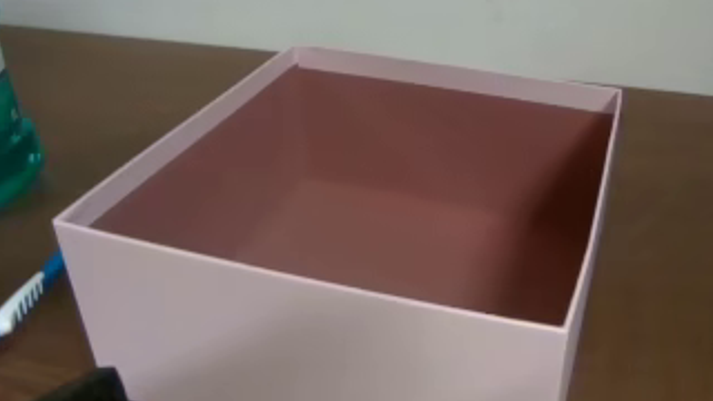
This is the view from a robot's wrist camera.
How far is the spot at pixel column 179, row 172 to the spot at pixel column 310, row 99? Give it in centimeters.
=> 11.7cm
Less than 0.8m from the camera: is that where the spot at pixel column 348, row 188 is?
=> Yes
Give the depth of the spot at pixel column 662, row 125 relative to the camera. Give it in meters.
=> 0.527m
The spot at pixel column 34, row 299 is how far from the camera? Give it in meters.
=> 0.385m
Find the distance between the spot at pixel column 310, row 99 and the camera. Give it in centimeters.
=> 43.9cm
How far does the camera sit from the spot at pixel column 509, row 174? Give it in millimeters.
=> 417mm
